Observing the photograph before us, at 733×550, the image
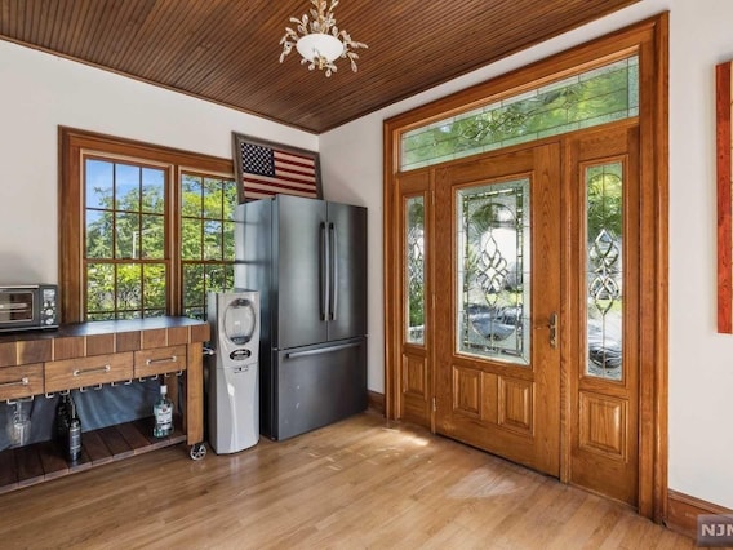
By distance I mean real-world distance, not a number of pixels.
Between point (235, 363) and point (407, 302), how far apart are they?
1637 millimetres

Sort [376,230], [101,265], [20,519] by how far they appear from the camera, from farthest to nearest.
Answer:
[376,230], [101,265], [20,519]

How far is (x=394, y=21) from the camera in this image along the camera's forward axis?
2696 millimetres

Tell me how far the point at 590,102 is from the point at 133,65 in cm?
343

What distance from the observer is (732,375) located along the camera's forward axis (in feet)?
7.20

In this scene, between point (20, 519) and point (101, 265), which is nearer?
point (20, 519)

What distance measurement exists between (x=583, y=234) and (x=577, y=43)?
1.28m

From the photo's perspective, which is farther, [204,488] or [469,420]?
[469,420]

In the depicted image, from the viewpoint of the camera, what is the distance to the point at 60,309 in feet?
9.79

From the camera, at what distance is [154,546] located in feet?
7.00

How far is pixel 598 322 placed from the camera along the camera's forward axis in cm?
268

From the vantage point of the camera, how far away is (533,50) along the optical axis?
9.72 ft

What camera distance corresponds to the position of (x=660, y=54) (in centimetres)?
237

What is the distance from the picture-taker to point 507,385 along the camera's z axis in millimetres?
3119

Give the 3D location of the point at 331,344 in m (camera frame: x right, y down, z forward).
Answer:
(-0.33, 0.65, 3.83)

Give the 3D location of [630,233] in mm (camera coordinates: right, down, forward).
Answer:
(1617, -257, 2525)

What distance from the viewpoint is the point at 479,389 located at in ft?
10.8

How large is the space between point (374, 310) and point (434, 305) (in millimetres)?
741

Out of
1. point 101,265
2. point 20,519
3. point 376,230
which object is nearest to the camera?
point 20,519

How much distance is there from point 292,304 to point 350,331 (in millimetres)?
743

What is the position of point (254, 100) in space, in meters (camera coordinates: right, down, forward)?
(-1.07, -1.67, 3.89)

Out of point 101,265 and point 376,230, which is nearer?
point 101,265

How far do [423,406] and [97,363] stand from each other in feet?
8.48
